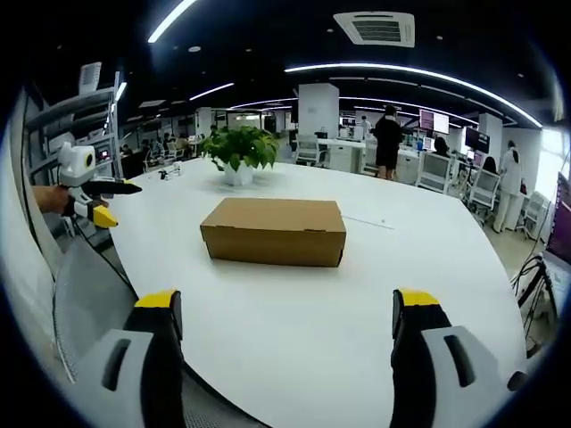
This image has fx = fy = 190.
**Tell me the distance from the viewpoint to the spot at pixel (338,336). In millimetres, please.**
231 mm

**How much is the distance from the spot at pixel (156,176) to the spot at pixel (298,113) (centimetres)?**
526.8 cm

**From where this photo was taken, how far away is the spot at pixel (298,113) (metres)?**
5.421 m

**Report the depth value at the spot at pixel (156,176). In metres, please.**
1.216 m

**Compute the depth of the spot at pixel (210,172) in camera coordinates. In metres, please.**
1.175 m

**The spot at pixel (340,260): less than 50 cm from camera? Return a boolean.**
true

